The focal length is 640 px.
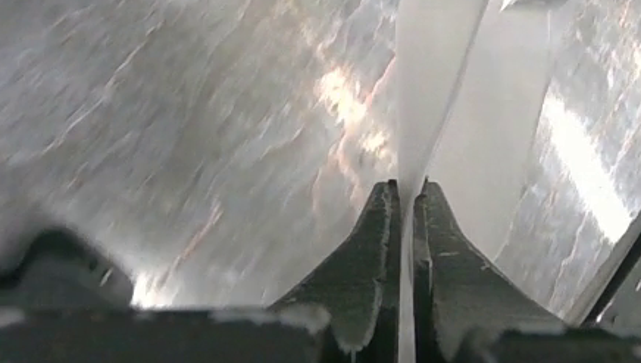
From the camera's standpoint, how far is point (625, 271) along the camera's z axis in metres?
0.357

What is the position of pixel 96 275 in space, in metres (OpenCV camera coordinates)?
(-0.069, 0.029, 0.216)

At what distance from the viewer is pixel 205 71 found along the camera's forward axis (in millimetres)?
220

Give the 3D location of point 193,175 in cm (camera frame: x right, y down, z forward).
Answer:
(-4.2, -0.3, 22.6)

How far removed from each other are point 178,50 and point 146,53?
0.010 metres

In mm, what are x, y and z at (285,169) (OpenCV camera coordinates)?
(-12, -5, 242)

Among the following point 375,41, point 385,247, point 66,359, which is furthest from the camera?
point 375,41

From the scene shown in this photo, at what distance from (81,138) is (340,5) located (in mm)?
101

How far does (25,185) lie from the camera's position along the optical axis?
204 millimetres

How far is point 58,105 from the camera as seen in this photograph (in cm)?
20.3

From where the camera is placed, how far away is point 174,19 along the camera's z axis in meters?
0.212

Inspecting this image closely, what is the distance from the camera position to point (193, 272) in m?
0.235

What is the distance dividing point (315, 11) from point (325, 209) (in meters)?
0.077

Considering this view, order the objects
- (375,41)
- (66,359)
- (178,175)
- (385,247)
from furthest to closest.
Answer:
(375,41) → (178,175) → (385,247) → (66,359)

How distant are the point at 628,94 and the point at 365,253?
0.285 meters

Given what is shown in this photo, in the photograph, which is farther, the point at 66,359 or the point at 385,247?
the point at 385,247

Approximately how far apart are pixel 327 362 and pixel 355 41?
0.701ft

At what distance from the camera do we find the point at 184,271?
233 millimetres

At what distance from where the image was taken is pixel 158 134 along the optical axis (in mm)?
218

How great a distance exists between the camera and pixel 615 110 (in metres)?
0.325

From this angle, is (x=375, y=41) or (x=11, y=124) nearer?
(x=11, y=124)

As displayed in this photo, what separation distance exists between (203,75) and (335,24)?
0.176ft
